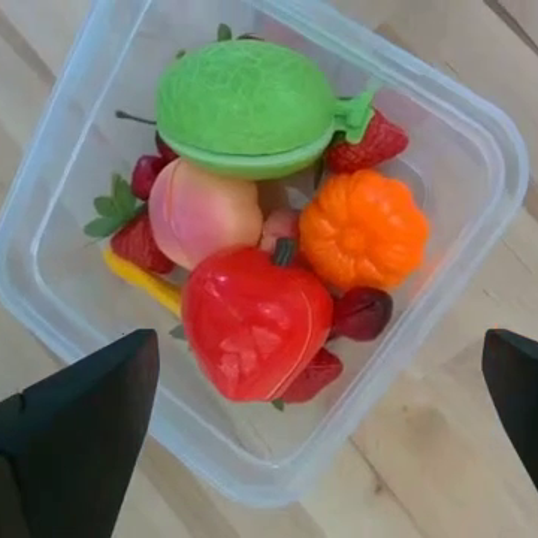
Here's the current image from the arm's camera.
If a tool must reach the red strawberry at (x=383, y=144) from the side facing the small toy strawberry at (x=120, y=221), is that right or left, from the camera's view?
left
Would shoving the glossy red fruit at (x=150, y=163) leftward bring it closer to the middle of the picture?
no
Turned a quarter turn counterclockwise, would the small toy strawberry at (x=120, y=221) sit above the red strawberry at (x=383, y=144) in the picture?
no
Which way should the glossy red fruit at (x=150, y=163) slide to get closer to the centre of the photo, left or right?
right
